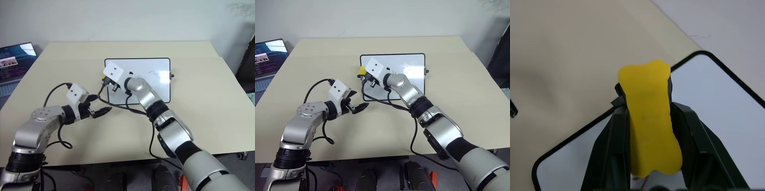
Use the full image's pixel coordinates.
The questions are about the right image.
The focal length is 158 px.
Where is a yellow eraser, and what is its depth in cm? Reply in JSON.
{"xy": [649, 115], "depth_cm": 8.2}
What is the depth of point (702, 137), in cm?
6.5
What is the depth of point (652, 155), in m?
0.08
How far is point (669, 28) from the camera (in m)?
0.17
